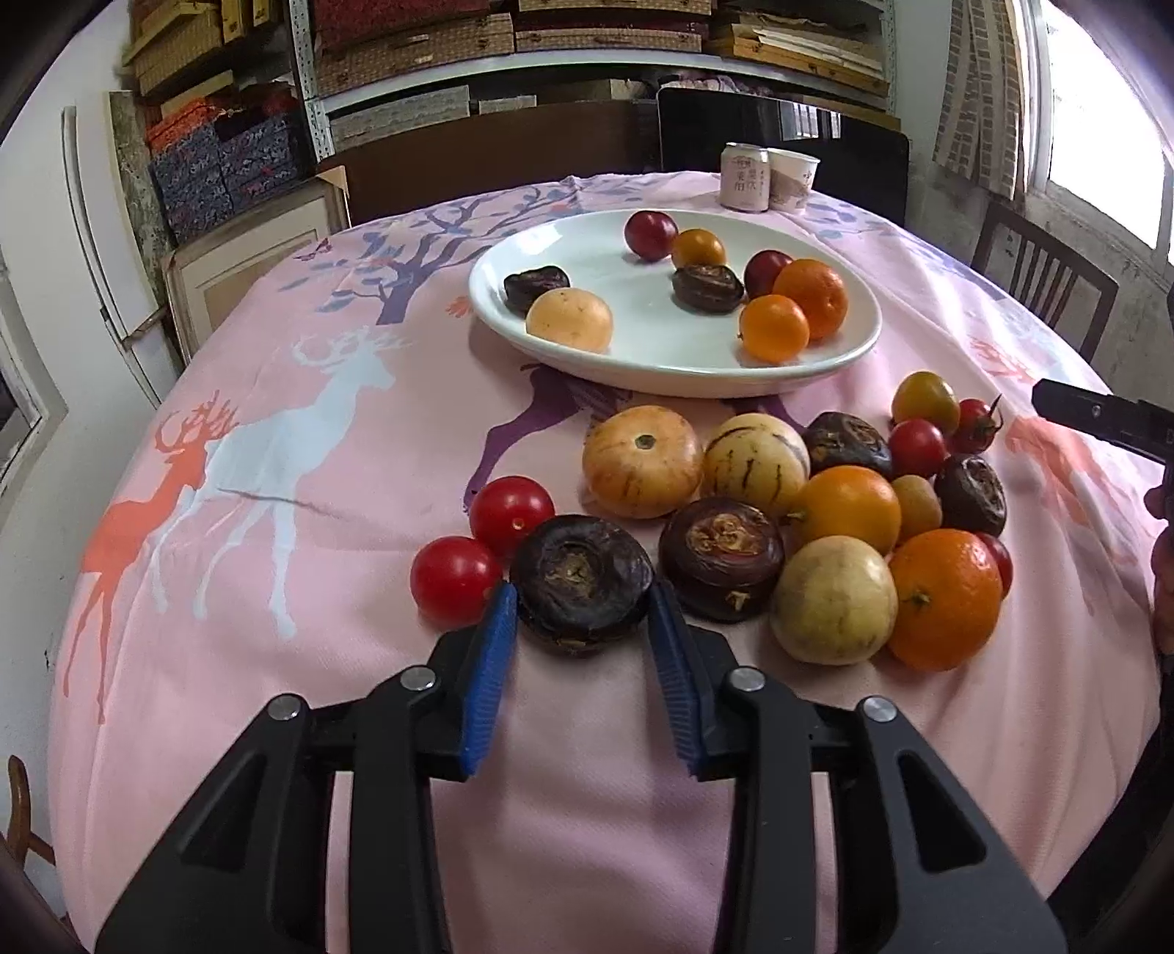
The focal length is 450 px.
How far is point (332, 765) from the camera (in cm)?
6.1
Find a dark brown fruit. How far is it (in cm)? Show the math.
Location: (580, 581)
Endpoints: (511, 570), (646, 594)
Size in the image = √((646 - 511)² + (594 - 570)²) = 137 px
Actual size ≈ 3.7 cm
Depth = focal length × actual size / size in the image = 450 × 3.7 / 137 = 12.2 cm
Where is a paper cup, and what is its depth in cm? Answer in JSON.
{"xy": [792, 178], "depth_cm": 43.0}
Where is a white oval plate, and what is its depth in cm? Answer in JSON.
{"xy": [661, 366], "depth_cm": 17.0}
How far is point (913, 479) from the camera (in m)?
0.139
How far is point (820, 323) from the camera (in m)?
0.211
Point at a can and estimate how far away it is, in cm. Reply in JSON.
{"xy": [743, 175], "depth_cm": 43.4}
